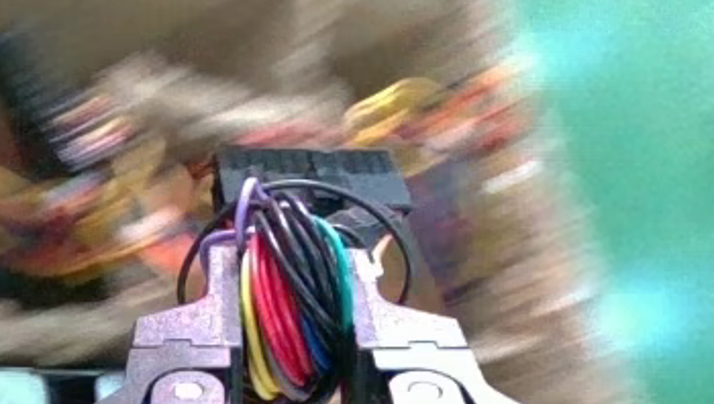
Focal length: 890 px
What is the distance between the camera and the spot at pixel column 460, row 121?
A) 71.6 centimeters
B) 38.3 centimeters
B
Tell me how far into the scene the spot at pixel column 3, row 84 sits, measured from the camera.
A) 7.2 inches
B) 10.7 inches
B
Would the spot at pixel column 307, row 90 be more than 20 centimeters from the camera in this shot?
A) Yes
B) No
A
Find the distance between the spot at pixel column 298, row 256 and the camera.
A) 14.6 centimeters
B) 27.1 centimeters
A
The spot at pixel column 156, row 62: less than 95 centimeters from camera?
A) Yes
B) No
A
